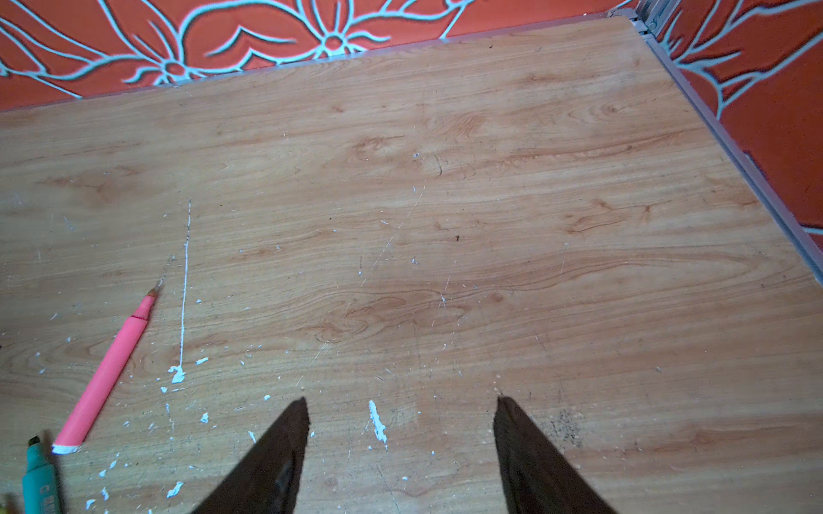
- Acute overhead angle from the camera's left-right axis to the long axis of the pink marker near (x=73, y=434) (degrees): 77
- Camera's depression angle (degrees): 67
